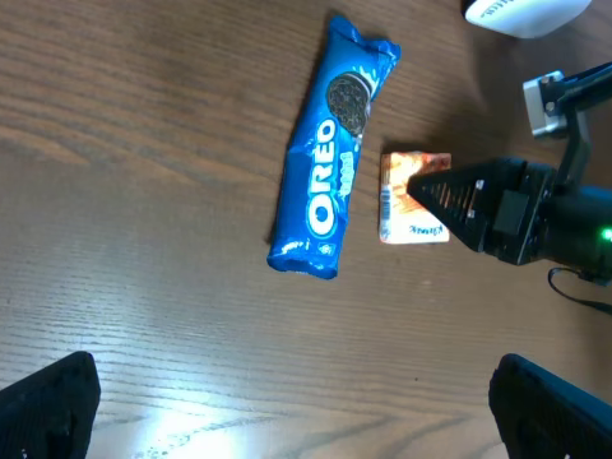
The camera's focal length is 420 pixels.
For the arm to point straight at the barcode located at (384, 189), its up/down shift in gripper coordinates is 4.8 cm down.
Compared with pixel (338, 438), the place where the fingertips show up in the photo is higher.
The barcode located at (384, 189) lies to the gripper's right.
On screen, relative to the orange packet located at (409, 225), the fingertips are lower.
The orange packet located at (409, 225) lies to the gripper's right.
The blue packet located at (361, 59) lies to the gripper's right.
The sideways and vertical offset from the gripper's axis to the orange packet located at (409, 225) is 9.5 cm to the right and 7.2 cm down.
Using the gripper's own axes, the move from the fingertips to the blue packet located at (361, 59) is 5.2 cm to the right, 5.1 cm up and 26.6 cm forward.
